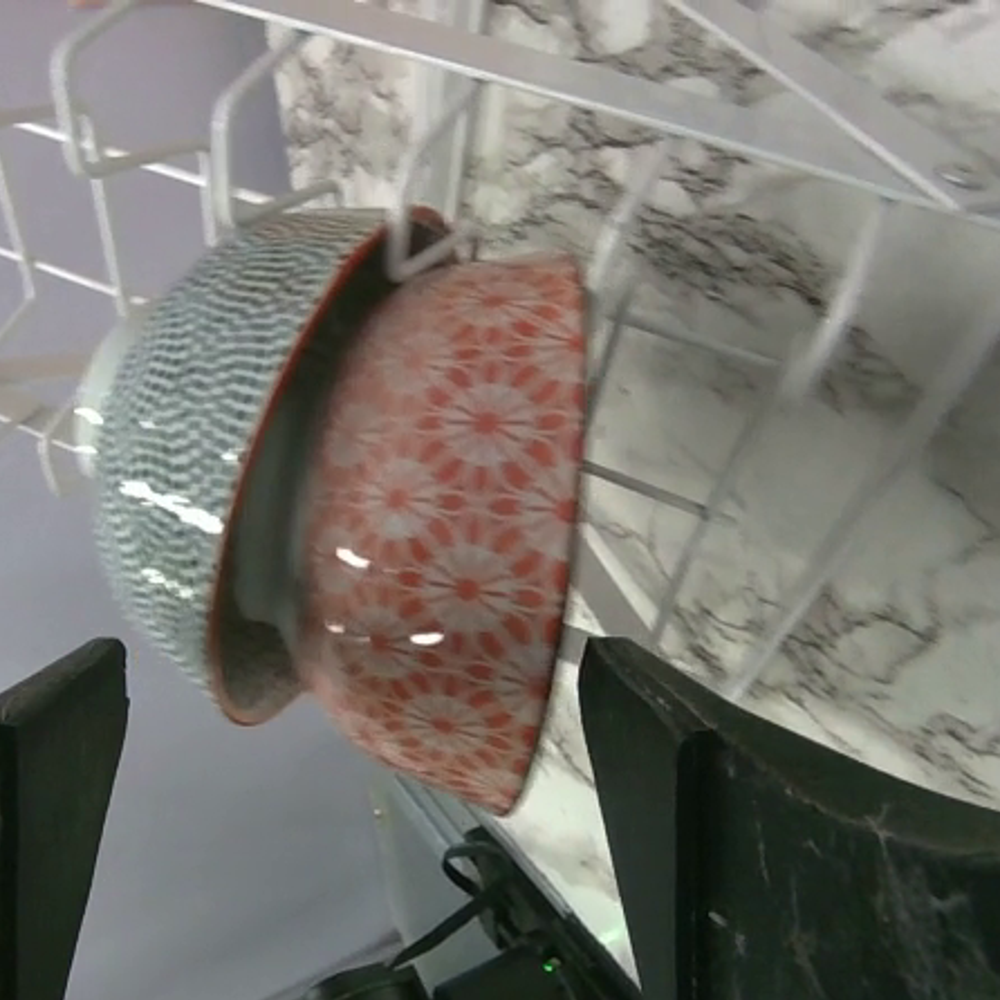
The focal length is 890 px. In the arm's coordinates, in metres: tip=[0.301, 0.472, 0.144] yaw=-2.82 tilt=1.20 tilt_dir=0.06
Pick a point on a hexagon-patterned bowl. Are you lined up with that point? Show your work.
Hexagon-patterned bowl: at (442, 492)
Going straight down, the gripper lands at: (353, 650)
Error right in the image ≈ 0.001 m
Error up in the image ≈ 0.028 m
Image right, in the arm's axes = (cos(yaw), sin(yaw)) = (cos(-2.82), sin(-2.82)) = (-0.949, -0.316)
Image up, in the arm's axes = (-sin(yaw), cos(yaw)) = (0.316, -0.949)
Move = error right × image right + error up × image up = 0.001 × (-0.949, -0.316) + 0.028 × (0.316, -0.949) = (0.008, -0.027) m
Target = tip + move = (0.301, 0.472) + (0.008, -0.027) = (0.309, 0.445) m
Length of the move = √(0.008² + (-0.027)²) = 0.028 m
Lined up (within 0.02 m)? 0.028 ≥ 0.02, so no
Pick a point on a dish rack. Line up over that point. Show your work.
Dish rack: at (862, 144)
Going straight down, the gripper lands at: (353, 650)
Error right in the image ≈ -0.021 m (measured parallel to the ground, though from here the point appears right of the landing spot)
Error up in the image ≈ 0.067 m
Image right, in the arm's axes = (cos(yaw), sin(yaw)) = (cos(-2.82), sin(-2.82)) = (-0.949, -0.316)
Image up, in the arm's axes = (-sin(yaw), cos(yaw)) = (0.316, -0.949)
Move = error right × image right + error up × image up = -0.021 × (-0.949, -0.316) + 0.067 × (0.316, -0.949) = (0.041, -0.057) m
Target = tip + move = (0.301, 0.472) + (0.041, -0.057) = (0.342, 0.415) m
Length of the move = √(0.041² + (-0.057)²) = 0.070 m
Lined up already (within 0.02 m)? 0.070 ≥ 0.02, so no
